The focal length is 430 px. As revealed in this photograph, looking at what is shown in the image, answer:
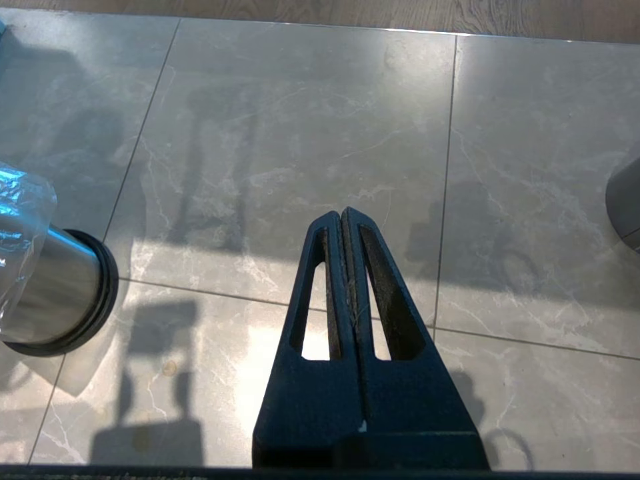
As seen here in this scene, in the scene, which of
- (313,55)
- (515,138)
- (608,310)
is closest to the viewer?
(608,310)

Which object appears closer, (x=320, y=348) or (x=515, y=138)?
(x=320, y=348)

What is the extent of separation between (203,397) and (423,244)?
1.400 ft

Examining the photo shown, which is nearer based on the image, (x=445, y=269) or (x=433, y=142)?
(x=445, y=269)

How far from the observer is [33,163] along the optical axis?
81.6 centimetres

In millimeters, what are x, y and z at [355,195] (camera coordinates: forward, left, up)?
(753, -61, 77)

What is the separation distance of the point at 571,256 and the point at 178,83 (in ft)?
2.579

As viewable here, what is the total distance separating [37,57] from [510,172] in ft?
3.272

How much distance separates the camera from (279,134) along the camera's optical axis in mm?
806

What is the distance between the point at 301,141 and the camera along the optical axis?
79.8 cm

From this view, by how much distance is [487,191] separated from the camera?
0.737m

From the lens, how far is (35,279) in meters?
0.566

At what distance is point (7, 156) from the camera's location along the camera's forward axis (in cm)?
82.5

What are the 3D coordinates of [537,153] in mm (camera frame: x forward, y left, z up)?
(755, -378, 149)

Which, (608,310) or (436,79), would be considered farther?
(436,79)

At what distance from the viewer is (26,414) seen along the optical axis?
665mm

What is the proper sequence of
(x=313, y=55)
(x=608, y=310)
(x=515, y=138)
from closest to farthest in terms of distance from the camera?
(x=608, y=310), (x=515, y=138), (x=313, y=55)

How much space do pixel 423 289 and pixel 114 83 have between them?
73.8 cm

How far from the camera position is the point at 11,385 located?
68.3 centimetres

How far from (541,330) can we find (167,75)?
83.1cm

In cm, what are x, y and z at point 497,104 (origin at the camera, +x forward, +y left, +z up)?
(79.5, -32.5, 24.8)

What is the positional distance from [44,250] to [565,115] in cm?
87.7

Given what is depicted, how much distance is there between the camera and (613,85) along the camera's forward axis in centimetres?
79.2
